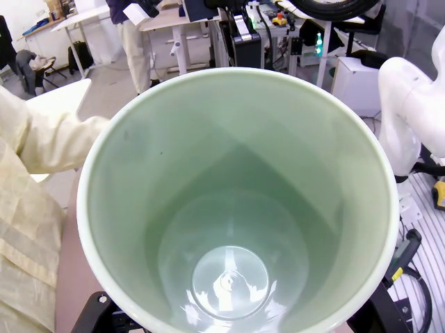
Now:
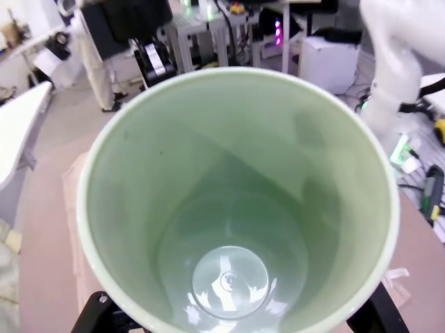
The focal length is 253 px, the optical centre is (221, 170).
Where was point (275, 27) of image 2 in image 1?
[317, 39]
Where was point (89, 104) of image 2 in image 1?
[126, 86]
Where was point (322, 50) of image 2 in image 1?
[356, 73]
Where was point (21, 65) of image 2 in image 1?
[62, 38]
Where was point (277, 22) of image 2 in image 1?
[319, 34]
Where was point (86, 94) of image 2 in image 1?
[125, 74]
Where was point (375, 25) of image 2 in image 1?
[385, 100]
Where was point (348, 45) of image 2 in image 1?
hidden
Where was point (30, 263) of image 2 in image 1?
[69, 256]
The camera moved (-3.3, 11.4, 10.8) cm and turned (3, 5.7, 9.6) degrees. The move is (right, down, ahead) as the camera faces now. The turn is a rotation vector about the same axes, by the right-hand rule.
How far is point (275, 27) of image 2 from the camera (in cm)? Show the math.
Match in image 1: (317, 39)
Lens distortion: too large to triangulate
Depth by eye ≈ 235.3 cm
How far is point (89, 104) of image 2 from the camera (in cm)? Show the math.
Match in image 1: (126, 86)
Lens distortion: too large to triangulate
Depth by eye ≈ 243.3 cm
